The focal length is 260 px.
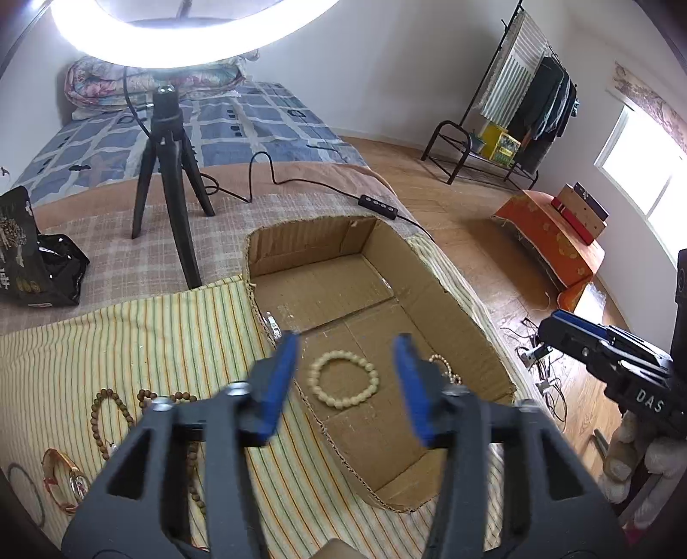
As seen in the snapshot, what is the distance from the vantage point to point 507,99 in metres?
1.325

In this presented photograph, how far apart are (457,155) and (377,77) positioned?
3.640ft

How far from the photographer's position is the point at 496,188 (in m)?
2.064

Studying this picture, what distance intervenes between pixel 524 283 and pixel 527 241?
1.132 ft

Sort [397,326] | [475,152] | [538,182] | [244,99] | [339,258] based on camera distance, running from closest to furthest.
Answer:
[397,326], [339,258], [244,99], [475,152], [538,182]

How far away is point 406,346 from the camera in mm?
101

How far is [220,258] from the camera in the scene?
0.282 m

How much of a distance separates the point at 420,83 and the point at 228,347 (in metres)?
1.967

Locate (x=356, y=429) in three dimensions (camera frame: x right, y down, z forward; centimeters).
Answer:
(1.0, 13.3, 19.5)

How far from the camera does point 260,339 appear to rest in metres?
0.231

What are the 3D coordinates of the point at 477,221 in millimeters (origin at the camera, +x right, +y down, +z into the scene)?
(775, -290, 1383)

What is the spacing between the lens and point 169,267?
0.252m

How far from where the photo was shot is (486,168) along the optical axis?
7.307 feet

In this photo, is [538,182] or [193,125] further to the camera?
[538,182]

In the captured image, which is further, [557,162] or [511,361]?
[557,162]

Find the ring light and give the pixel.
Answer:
[193,38]

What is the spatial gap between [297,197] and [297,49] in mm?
1277

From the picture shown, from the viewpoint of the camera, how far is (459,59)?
1345 mm
